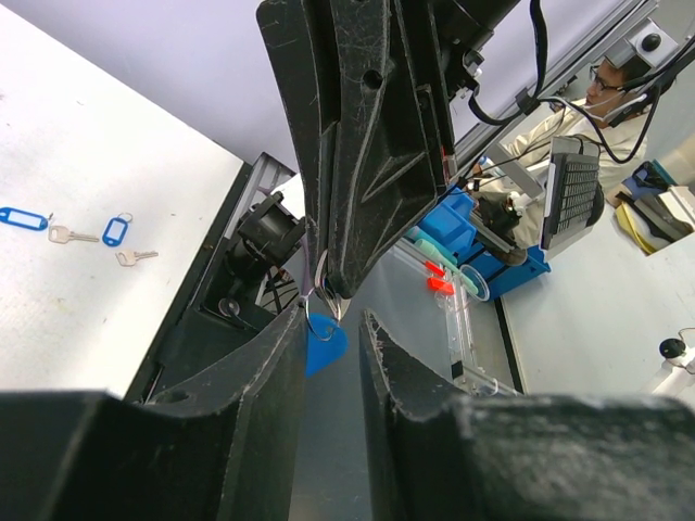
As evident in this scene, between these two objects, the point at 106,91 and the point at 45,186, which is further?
the point at 106,91

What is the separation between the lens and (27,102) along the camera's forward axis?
0.58 meters

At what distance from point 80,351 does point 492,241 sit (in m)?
1.30

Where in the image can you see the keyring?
(320, 319)

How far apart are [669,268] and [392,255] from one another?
1.93 m

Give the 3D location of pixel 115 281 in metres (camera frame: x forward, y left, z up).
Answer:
(0.516, 0.279, -0.020)

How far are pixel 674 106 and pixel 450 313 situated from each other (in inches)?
107.93

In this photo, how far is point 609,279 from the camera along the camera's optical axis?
2.35 metres

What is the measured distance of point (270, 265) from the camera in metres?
0.62

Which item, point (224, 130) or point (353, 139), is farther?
point (224, 130)

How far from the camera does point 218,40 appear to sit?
0.71m

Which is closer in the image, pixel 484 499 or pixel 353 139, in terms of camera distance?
pixel 484 499

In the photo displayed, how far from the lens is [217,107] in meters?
0.79

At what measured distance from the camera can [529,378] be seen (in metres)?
2.47

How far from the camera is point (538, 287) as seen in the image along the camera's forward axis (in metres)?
2.70

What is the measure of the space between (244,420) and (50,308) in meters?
0.49

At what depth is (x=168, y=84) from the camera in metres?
0.76

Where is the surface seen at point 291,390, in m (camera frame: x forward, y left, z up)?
(0.113, 0.014, -0.033)
